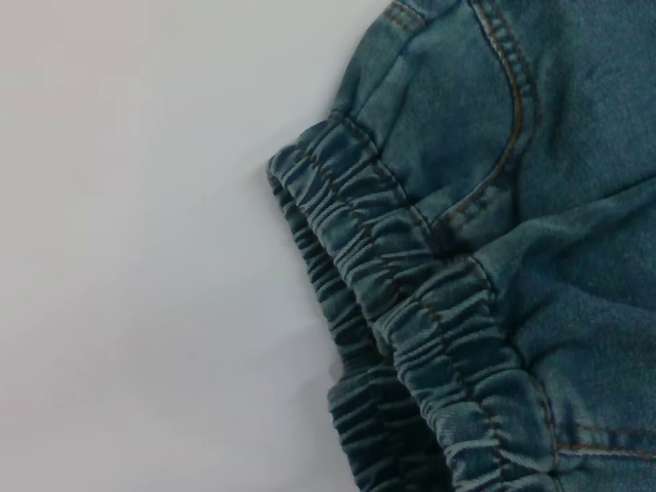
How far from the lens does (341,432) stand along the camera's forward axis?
0.848ft

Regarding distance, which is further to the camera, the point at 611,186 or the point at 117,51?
the point at 117,51

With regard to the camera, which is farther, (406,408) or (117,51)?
(117,51)

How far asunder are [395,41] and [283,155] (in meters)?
0.070

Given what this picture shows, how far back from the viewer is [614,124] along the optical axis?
0.248 m

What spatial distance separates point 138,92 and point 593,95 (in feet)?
0.686

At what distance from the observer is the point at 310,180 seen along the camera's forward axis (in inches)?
10.69

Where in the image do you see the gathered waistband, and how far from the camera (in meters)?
(410,297), 0.240 meters

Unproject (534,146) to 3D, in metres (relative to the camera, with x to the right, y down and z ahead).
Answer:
(0.087, -0.042, 0.257)

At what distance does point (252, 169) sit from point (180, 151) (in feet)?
0.124

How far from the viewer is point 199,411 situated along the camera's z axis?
0.913 ft

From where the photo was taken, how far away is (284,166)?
0.901 ft

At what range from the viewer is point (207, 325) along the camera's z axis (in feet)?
0.933

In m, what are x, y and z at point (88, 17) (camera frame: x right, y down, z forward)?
(-0.121, -0.120, 0.328)

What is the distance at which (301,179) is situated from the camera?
0.272 m

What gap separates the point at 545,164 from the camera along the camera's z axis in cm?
25.3
